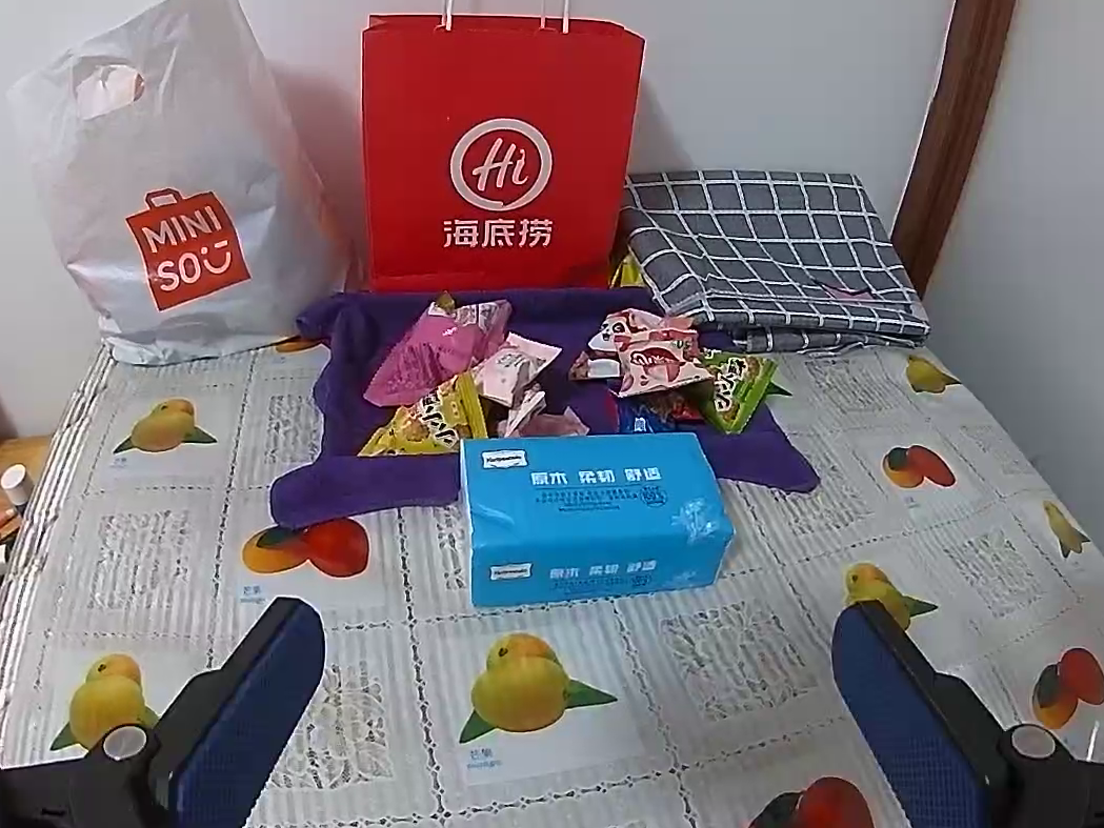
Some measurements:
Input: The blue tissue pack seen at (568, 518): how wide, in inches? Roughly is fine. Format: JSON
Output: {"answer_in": 4}
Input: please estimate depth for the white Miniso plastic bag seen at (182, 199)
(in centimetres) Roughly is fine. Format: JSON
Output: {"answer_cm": 40}
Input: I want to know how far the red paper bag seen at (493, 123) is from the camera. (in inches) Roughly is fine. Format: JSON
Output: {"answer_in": 19}
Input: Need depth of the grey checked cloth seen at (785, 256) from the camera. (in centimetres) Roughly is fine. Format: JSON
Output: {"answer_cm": 66}
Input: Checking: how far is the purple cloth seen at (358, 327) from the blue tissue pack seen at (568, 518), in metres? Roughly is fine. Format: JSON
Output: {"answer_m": 0.28}
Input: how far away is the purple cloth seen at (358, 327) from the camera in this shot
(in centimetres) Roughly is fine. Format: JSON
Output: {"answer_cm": 52}
